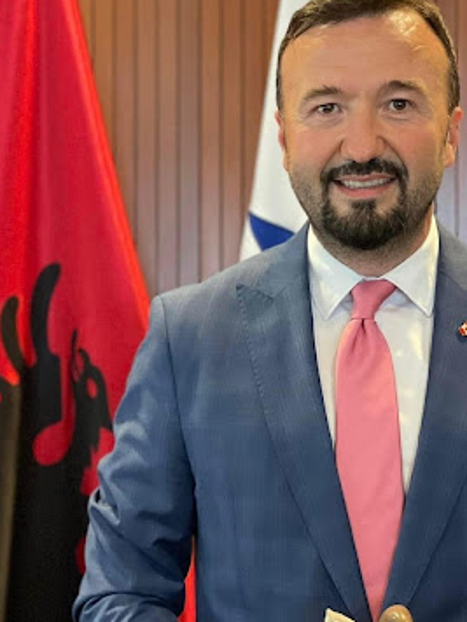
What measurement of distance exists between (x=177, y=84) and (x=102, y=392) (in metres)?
0.70

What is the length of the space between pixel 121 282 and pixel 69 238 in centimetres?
12

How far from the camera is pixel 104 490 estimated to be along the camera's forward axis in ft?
4.97

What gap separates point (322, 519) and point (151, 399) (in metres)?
0.27

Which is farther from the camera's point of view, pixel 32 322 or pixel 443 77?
pixel 32 322

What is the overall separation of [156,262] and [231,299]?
92 cm

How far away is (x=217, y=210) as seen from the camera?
2457 mm

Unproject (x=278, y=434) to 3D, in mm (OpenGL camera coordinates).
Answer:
(54, -146, -1427)

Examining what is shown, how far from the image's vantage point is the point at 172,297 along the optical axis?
1570mm

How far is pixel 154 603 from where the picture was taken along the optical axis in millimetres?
1477

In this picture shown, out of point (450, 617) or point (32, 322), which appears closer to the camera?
point (450, 617)

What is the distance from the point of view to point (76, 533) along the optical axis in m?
2.11

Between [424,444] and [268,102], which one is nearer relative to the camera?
[424,444]

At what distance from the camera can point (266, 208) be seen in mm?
2209

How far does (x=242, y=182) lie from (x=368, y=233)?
1018mm

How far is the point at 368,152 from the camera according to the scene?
1.45 metres

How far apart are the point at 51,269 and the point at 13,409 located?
0.25m

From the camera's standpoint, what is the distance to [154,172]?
2451mm

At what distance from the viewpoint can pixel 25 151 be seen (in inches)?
82.4

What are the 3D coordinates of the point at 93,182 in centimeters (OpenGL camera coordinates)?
(-24, 22, -211)

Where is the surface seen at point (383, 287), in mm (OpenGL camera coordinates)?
(189, 30, -1510)
